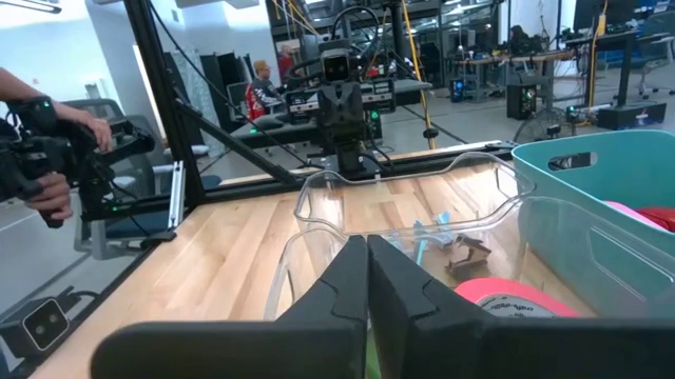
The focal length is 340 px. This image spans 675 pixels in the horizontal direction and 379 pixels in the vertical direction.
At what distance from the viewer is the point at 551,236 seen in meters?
0.348

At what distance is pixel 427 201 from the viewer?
609 millimetres

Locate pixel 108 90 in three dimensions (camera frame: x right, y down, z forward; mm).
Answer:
(-2555, -1145, 3810)

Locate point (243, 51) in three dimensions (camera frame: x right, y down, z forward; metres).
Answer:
(-1.281, -1.948, 4.714)

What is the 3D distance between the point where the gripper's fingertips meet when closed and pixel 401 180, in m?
0.636

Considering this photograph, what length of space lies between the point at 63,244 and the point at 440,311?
3.371 m

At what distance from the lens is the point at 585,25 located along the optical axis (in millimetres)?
3486

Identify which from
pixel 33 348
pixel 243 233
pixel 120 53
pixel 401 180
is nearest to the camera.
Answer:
pixel 33 348

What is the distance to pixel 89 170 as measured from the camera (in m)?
0.740

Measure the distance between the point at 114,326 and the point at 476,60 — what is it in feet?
16.615

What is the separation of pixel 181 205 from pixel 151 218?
0.477ft

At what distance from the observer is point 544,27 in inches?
169.49

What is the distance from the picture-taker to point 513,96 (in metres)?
4.229

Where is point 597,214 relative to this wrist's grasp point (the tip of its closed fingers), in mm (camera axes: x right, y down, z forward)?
(194, -1, 156)

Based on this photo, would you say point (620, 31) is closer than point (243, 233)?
No

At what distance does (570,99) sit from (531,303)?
471.9cm

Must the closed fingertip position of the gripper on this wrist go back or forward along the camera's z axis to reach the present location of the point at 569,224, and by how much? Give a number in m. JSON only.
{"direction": "forward", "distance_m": 0.200}

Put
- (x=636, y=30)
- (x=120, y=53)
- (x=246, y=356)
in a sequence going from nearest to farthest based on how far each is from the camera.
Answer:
1. (x=246, y=356)
2. (x=636, y=30)
3. (x=120, y=53)

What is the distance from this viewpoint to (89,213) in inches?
30.74

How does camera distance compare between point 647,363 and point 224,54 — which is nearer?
point 647,363

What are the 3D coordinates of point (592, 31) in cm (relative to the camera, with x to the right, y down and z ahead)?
(259.3, -163.0, 343.1)

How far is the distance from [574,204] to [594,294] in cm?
8.2

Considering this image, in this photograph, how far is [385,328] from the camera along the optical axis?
8.0 centimetres

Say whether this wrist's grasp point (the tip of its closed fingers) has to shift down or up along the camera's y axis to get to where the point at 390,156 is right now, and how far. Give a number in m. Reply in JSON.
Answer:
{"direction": "up", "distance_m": 0.108}

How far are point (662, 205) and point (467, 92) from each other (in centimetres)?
502.8

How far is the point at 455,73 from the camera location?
4913 millimetres

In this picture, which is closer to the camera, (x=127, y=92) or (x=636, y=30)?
(x=636, y=30)
